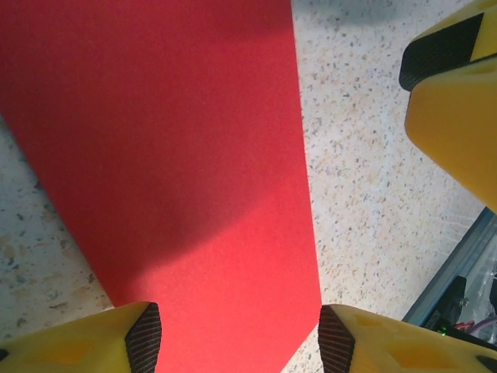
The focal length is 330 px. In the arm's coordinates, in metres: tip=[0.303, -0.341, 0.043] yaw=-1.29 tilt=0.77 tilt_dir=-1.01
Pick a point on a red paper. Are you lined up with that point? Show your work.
Red paper: pixel (150, 113)
Spot straight below the gripper: (191, 286)
Gap right in the image ≈ -0.008 m
Gap up in the image ≈ 0.056 m
Image right, in the arm's axes = (cos(yaw), sin(yaw)) = (cos(-1.29), sin(-1.29)) = (0.277, -0.961)
Image up, in the arm's axes = (-sin(yaw), cos(yaw)) = (0.961, 0.277)
Move = gap right × image right + gap up × image up = -0.008 × (0.277, -0.961) + 0.056 × (0.961, 0.277) = (0.052, 0.023) m
Target = tip + move = (0.303, -0.341) + (0.052, 0.023) = (0.355, -0.318) m
Distance to move = √(0.052² + 0.023²) = 0.057 m
Lined up (within 0.02 m)? 0.057 ≥ 0.02, so no
